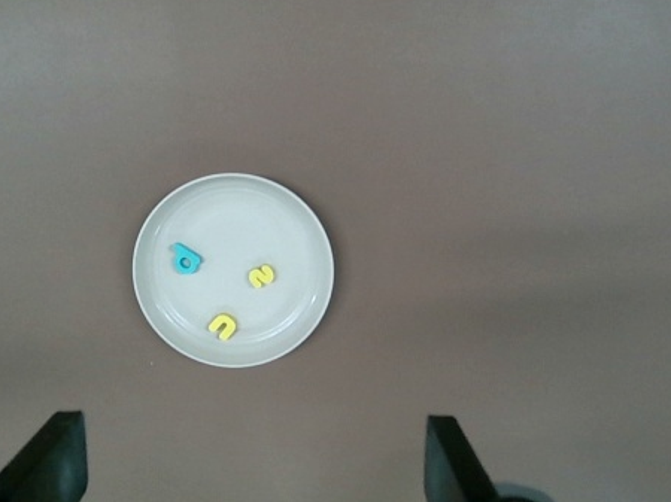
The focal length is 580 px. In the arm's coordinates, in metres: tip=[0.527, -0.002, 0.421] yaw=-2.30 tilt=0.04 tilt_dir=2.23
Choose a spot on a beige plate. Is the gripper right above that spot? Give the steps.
Beige plate: at (295, 304)
Going straight down, the gripper lands at: (286, 214)
Gap right in the picture ≈ 0.008 m
Gap up in the picture ≈ -0.093 m
Picture right, in the arm's axes = (cos(yaw), sin(yaw)) = (cos(-2.30), sin(-2.30)) = (-0.666, -0.746)
Picture up, in the arm's axes = (-sin(yaw), cos(yaw)) = (0.746, -0.666)
Move = gap right · picture right + gap up · picture up = 0.008 · (-0.666, -0.746) + (-0.093) · (0.746, -0.666) = (-0.075, 0.056) m
Goal = tip + move = (0.527, -0.002) + (-0.075, 0.056) = (0.452, 0.054) m
Length of the move = √((-0.075)² + 0.056²) = 0.094 m
Lined up (within 0.02 m)? 0.094 ≥ 0.02, so no
